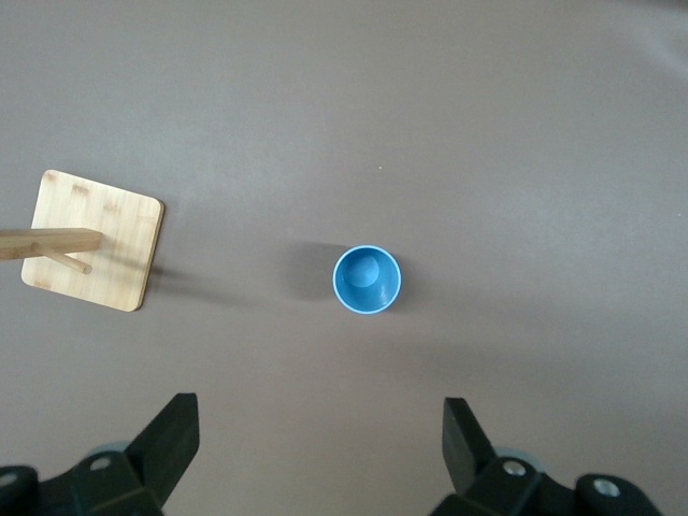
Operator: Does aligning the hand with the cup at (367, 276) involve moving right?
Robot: Yes
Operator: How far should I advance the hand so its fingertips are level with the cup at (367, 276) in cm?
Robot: 41.9
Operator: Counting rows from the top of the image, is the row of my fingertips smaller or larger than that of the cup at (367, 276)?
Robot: Larger
